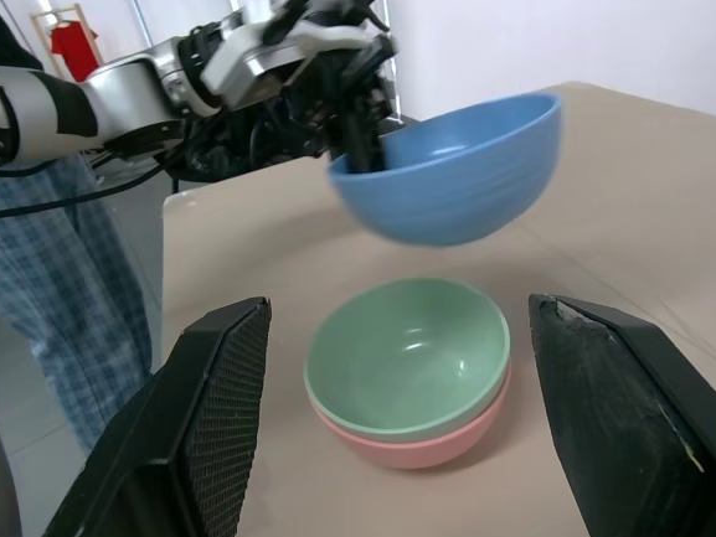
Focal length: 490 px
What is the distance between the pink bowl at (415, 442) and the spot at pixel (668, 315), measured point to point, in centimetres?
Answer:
24.8 centimetres or so.
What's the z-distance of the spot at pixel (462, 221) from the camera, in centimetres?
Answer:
I'd say 25.6 centimetres.
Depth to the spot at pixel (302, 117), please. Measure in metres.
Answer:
Maybe 0.331 metres.
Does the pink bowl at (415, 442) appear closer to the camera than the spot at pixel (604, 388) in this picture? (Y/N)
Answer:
N
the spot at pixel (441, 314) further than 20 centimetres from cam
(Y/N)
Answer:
Y
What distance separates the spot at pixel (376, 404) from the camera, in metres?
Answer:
Estimated at 0.344 metres.
